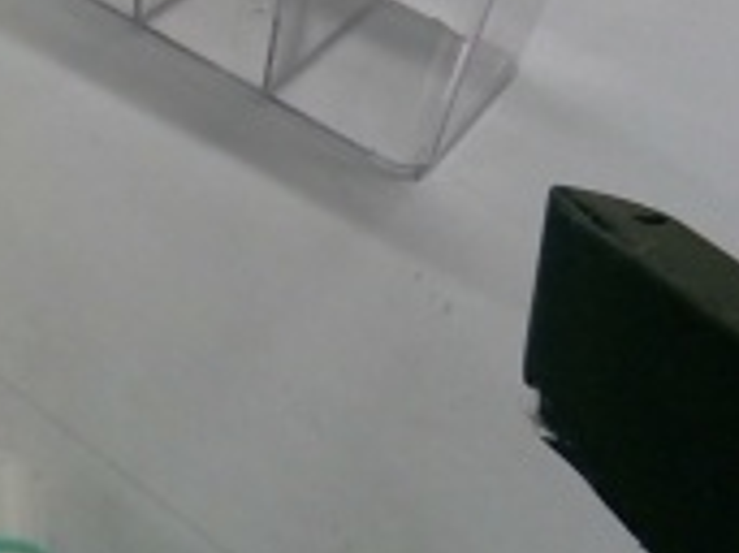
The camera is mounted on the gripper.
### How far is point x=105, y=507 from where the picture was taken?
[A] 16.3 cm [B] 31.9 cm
A

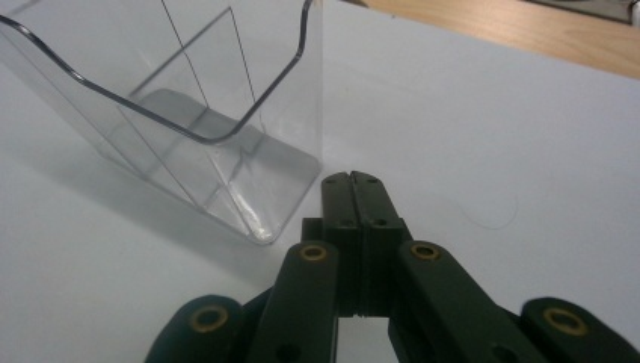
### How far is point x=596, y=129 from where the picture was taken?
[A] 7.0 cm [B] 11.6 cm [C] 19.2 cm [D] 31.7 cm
C

